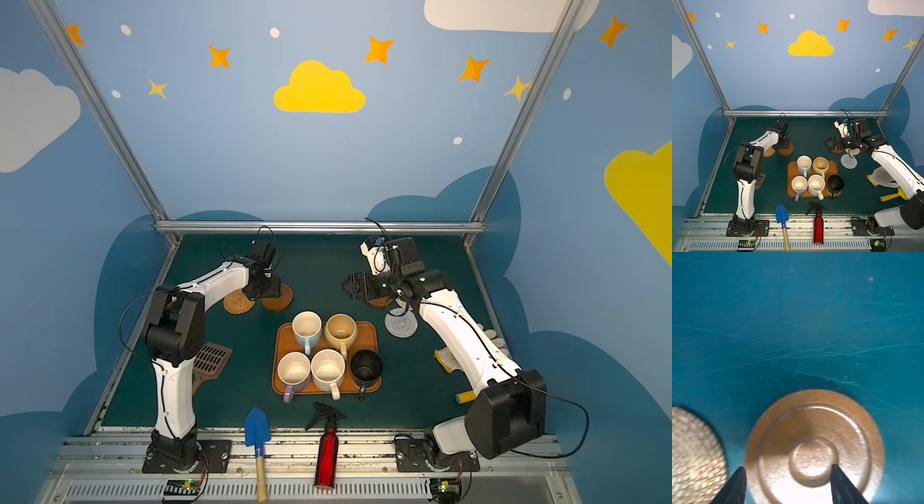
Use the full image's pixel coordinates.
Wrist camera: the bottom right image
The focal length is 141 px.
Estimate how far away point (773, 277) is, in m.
0.109
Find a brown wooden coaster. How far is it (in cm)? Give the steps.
Position in the image: (815, 426)
Edges: (747, 446), (883, 446)
Apparent size = 883 - 747 = 136 px
Physical size ≈ 10.8 cm
Depth = focal length * physical size / apparent size = 141 * 10.8 / 136 = 11.2 cm
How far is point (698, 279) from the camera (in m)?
0.108
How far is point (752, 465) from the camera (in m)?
0.110
